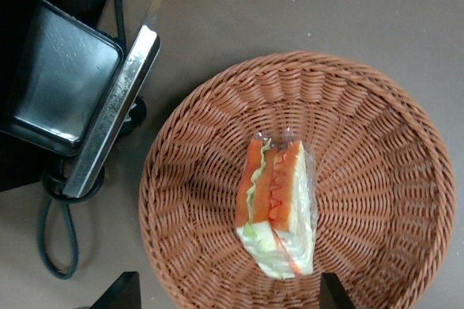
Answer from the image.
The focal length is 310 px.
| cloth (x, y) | cloth not visible |
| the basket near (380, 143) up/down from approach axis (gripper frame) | up: 6.4 centimeters |
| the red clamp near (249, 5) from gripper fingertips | no red clamp visible |
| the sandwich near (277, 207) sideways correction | right: 2.8 centimeters |
